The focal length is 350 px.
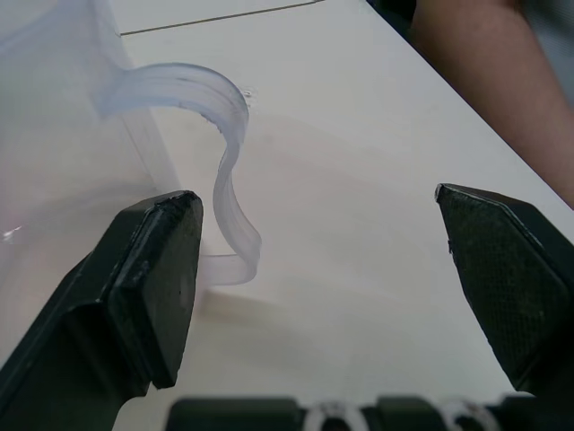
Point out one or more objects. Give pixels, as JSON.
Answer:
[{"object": "curved side handle", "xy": [220, 171]}]

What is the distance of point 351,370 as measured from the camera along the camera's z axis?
4.77 inches

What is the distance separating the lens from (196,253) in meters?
0.091

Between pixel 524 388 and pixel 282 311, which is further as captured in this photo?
pixel 282 311

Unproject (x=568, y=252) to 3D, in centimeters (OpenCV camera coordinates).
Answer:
(5.0, 0.7, 6.1)

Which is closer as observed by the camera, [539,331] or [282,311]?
[539,331]

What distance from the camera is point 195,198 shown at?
9.1cm

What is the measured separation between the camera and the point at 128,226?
0.067m

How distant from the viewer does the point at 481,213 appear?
3.07 inches

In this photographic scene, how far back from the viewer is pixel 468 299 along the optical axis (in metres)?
0.082

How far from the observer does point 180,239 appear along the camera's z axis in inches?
2.92

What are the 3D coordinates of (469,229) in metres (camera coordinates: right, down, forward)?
(0.043, 0.004, 0.082)

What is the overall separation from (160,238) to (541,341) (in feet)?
0.230

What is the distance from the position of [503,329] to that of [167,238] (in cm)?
6.8

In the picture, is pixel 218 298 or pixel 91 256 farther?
pixel 218 298

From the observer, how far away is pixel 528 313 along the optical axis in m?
0.062

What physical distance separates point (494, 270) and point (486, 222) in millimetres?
11
